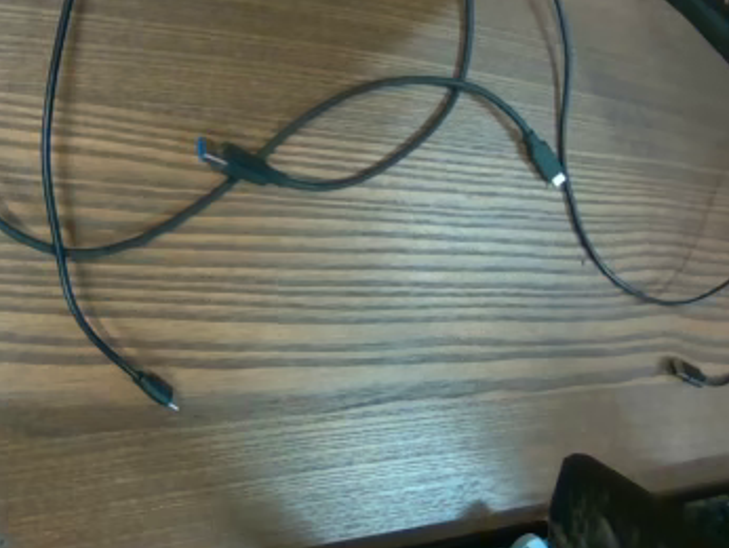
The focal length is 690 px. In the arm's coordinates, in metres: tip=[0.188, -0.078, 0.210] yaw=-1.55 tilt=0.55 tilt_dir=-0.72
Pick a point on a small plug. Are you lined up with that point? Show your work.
Small plug: at (542, 154)
Spot straight below the gripper: (81, 287)
Offset right in the image ≈ 0.260 m
Offset up in the image ≈ 0.068 m
Image right, in the arm's axes = (cos(yaw), sin(yaw)) = (cos(-1.55), sin(-1.55)) = (0.021, -1.000)
Image up, in the arm's axes = (-sin(yaw), cos(yaw)) = (1.000, 0.021)
Move = offset right × image right + offset up × image up = 0.260 × (0.021, -1.000) + 0.068 × (1.000, 0.021) = (0.073, -0.259) m
New position = tip + move = (0.188, -0.078) + (0.073, -0.259) = (0.261, -0.337) m
Length of the move = √(0.073² + (-0.259)²) = 0.269 m
Lined up (within 0.02 m)? 0.269 ≥ 0.02, so no
